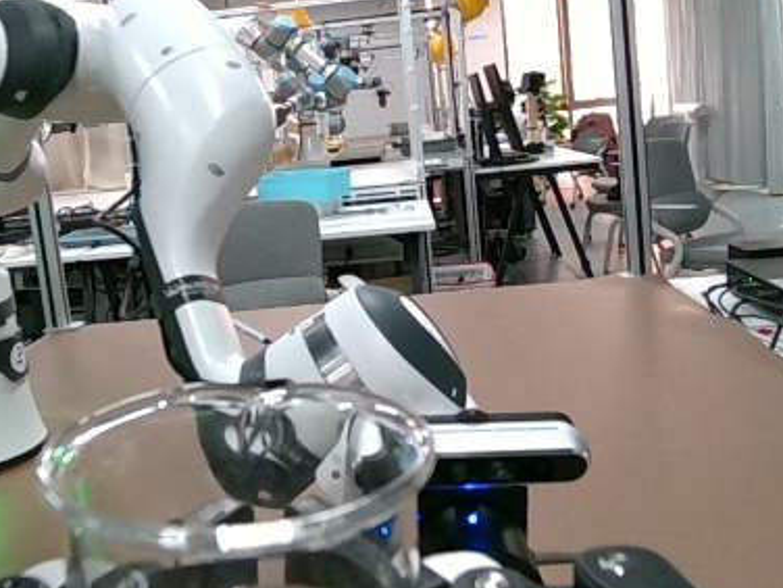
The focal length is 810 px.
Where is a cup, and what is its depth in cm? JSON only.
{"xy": [244, 564], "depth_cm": 9.5}
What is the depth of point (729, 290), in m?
1.34
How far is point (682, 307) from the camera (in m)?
1.31
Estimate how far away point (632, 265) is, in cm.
154.4
